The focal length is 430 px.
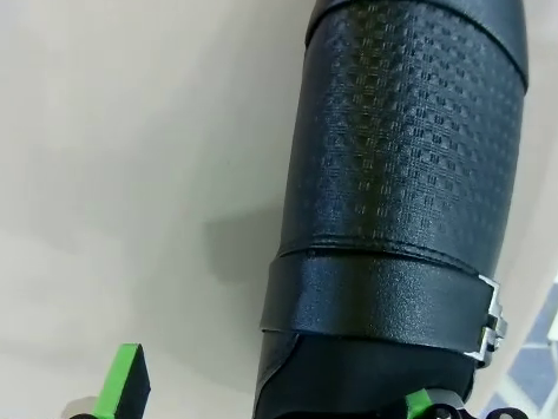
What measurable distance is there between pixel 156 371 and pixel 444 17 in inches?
9.23

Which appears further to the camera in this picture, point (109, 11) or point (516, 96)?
point (109, 11)

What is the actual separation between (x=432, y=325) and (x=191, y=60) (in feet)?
0.446

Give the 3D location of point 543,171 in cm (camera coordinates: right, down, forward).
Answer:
(12.1, -1.8, 17.1)

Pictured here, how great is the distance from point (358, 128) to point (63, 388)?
269mm

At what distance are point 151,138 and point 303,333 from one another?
11.7 centimetres

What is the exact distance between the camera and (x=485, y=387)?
0.222m

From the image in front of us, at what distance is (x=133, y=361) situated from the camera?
12.8cm

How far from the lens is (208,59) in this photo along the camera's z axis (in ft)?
0.556

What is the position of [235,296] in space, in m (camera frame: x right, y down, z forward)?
(-0.022, 0.044, 0.212)

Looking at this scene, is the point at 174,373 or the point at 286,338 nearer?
the point at 286,338

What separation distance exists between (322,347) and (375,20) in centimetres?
9.4

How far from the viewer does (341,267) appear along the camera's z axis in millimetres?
110

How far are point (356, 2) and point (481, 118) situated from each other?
0.052m

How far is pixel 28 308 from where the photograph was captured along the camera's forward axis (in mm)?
233

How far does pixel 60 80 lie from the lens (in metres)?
0.177

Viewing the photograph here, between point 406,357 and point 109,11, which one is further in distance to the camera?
point 109,11

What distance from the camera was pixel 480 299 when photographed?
0.376ft

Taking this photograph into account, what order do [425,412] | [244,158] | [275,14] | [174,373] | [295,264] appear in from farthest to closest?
1. [174,373]
2. [244,158]
3. [275,14]
4. [295,264]
5. [425,412]

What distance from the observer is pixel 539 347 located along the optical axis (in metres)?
0.791

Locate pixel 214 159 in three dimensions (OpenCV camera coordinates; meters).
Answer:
(-0.028, -0.022, 0.186)

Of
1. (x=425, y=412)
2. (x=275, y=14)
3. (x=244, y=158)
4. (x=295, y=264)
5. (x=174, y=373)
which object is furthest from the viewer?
(x=174, y=373)

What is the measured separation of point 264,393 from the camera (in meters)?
0.117
